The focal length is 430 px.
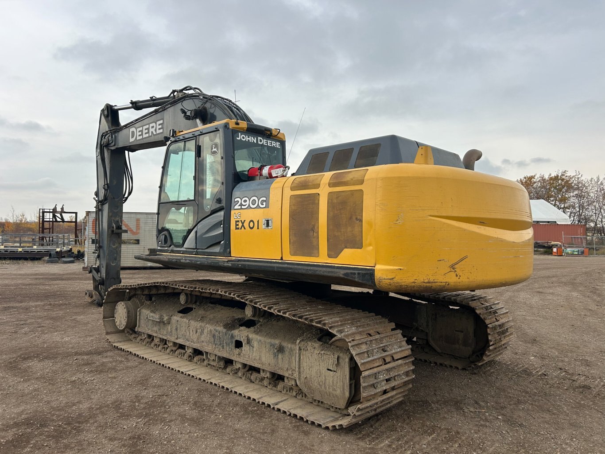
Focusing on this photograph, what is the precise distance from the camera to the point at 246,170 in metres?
5.70

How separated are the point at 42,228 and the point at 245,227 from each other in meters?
33.3

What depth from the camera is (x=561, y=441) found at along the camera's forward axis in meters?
3.88

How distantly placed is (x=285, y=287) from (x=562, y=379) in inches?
148

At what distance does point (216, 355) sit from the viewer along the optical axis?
5.70 meters

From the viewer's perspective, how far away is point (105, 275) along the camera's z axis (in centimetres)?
932

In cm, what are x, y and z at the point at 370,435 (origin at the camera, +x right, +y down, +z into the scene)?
(62, 191, 395)

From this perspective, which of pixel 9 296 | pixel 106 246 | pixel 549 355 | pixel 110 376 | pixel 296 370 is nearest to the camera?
pixel 296 370

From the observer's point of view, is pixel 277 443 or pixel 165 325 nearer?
pixel 277 443

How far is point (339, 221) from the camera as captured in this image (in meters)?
4.13

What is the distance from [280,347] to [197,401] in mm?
1068

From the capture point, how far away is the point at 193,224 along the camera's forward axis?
5879 millimetres

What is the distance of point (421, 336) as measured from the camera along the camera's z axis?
20.6 ft

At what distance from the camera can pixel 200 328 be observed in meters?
5.90

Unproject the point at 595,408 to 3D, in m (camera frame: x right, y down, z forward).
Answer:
(3.17, 1.96, 4.66)

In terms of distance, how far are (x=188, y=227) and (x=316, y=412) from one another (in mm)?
3049

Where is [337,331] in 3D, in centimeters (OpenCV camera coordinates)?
(32, 96, 398)

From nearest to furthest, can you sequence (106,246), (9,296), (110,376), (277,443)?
(277,443) < (110,376) < (106,246) < (9,296)

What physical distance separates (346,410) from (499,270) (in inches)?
77.8

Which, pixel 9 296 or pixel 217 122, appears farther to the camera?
pixel 9 296

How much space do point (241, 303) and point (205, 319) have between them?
0.53m

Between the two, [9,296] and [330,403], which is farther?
[9,296]

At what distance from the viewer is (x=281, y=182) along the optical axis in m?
4.82
